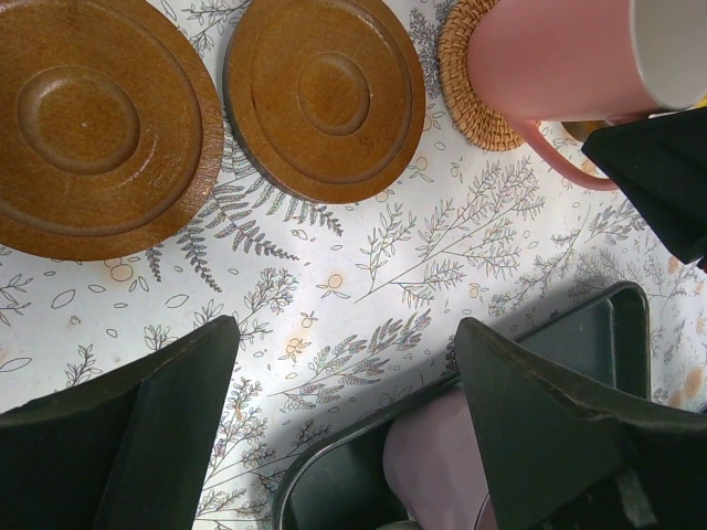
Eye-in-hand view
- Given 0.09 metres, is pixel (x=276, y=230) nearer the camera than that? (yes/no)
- No
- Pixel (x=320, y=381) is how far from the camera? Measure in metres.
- It's 0.246 metres away.
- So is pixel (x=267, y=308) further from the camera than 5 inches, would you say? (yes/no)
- Yes
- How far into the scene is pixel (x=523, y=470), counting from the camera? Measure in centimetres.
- Around 9.2 centimetres.
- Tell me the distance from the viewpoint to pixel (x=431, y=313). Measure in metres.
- Approximately 0.278 metres.
